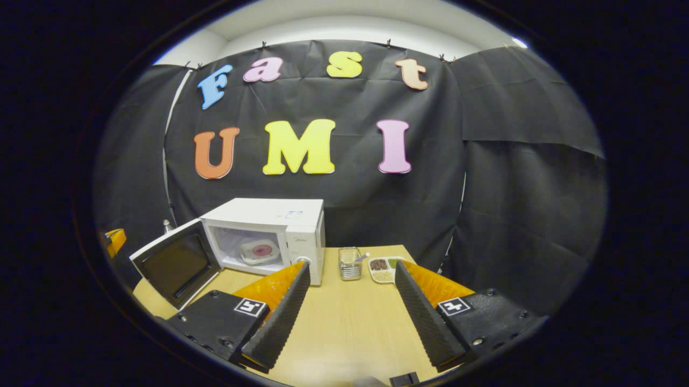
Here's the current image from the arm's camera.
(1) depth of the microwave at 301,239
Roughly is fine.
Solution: It's about 438 mm away.
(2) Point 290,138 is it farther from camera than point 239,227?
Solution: yes
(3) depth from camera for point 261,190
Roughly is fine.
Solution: Roughly 795 mm from the viewpoint.
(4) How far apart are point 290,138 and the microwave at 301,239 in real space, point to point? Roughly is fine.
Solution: 596 mm
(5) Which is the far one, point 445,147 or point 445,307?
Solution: It would be point 445,147.
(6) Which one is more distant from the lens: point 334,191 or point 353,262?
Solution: It's point 334,191.
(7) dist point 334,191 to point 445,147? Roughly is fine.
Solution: About 695 mm.
